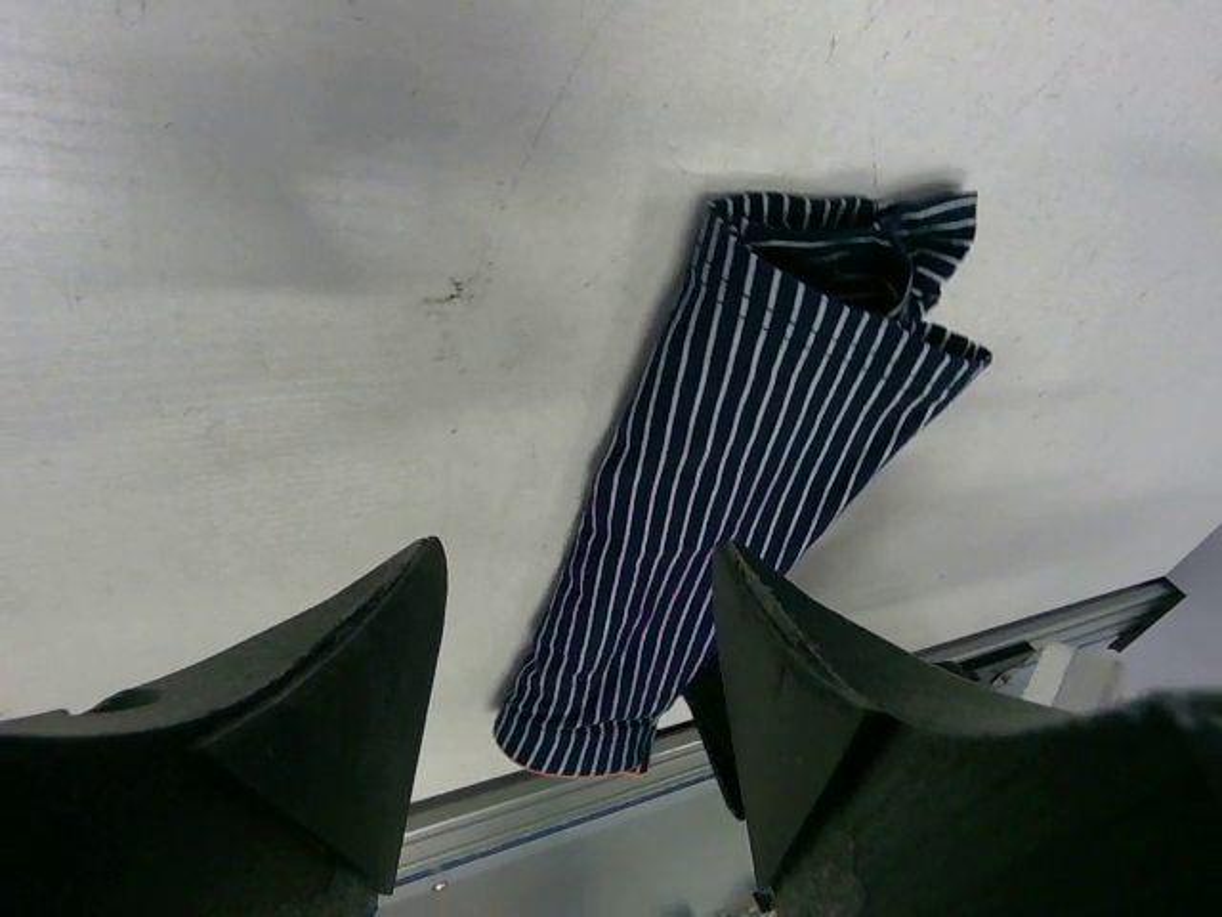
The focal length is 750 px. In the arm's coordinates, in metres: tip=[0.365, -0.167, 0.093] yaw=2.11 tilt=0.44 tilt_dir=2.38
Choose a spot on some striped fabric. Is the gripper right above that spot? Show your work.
Striped fabric: at (799, 363)
Spot straight below the gripper: (470, 341)
Gap right in the image: about 0.089 m
Gap up in the image: about -0.016 m
Image right, in the arm's axes = (cos(yaw), sin(yaw)) = (cos(2.11), sin(2.11)) = (-0.513, 0.858)
Image up, in the arm's axes = (-sin(yaw), cos(yaw)) = (-0.858, -0.513)
Move = gap right * image right + gap up * image up = 0.089 * (-0.513, 0.858) + (-0.016) * (-0.858, -0.513) = (-0.032, 0.085) m
Target = tip + move = (0.365, -0.167) + (-0.032, 0.085) = (0.333, -0.082) m
Distance to move = sqrt((-0.032)^2 + 0.085^2) = 0.091 m
Lined up (within 0.02 m)? 0.091 >= 0.02, so no
